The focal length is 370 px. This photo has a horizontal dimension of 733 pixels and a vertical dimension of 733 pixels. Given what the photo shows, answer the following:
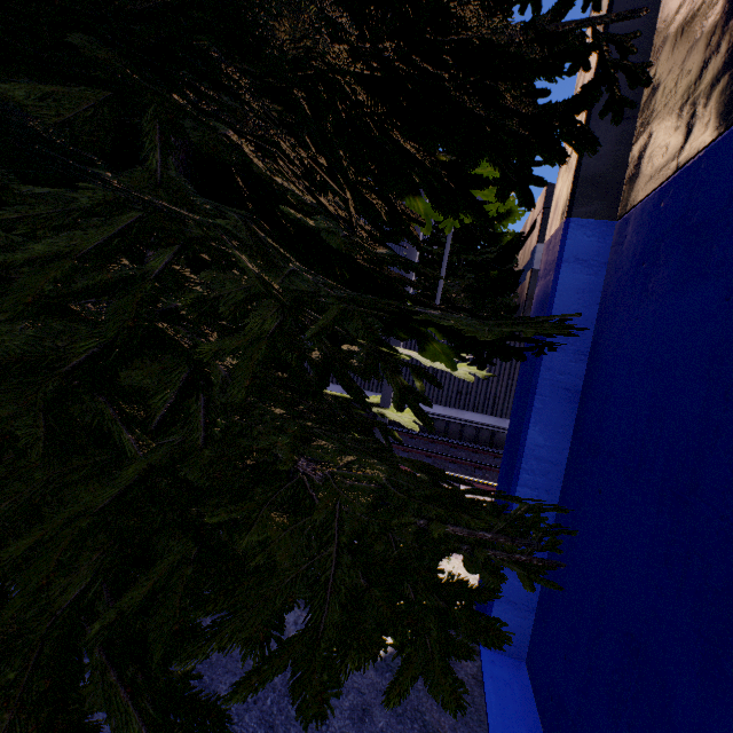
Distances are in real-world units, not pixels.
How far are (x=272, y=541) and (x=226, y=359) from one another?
81.9 inches

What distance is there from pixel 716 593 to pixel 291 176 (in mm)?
3521

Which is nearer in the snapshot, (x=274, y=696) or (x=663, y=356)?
(x=663, y=356)

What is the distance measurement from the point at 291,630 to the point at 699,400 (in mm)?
4414

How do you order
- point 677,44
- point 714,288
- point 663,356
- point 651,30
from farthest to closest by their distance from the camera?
point 651,30 > point 677,44 > point 663,356 > point 714,288

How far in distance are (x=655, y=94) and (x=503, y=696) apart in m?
6.13

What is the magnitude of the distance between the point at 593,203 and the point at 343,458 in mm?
3983

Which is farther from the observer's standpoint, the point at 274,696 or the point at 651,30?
the point at 651,30

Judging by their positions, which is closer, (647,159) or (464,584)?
(464,584)

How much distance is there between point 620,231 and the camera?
3777 millimetres

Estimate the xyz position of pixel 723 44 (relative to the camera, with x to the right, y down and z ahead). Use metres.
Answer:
(2.51, -2.27, 2.58)

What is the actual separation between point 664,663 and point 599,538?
1.04 m

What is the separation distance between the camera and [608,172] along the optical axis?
3943 mm

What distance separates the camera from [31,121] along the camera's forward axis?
92cm

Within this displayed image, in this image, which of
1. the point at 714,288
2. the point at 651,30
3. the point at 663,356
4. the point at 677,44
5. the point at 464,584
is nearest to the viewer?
the point at 464,584

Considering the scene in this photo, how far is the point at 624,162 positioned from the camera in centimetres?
391

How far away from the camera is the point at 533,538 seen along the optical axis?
5.89 feet

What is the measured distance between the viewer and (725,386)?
198 centimetres

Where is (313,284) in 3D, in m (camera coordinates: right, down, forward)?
(-0.42, -0.65, 2.90)

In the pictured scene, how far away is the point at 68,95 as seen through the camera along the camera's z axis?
242 centimetres

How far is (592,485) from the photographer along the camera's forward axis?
333 centimetres

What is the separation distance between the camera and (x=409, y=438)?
1380 centimetres

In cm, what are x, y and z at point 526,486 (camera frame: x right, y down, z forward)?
(182, 136, 417)
